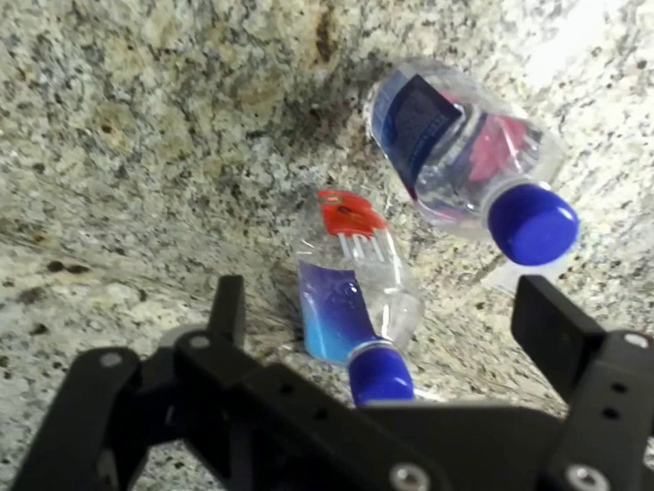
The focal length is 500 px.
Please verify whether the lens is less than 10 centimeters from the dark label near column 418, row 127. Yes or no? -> No
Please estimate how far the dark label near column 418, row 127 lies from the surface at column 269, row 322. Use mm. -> About 150 millimeters apart.
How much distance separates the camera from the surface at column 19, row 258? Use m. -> The depth is 0.260 meters.
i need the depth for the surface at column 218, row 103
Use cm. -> Approximately 33.4 centimeters.
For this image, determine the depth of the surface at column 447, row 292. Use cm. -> Maybe 45.3 centimeters.
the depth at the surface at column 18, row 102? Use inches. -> About 12.4 inches from the camera.
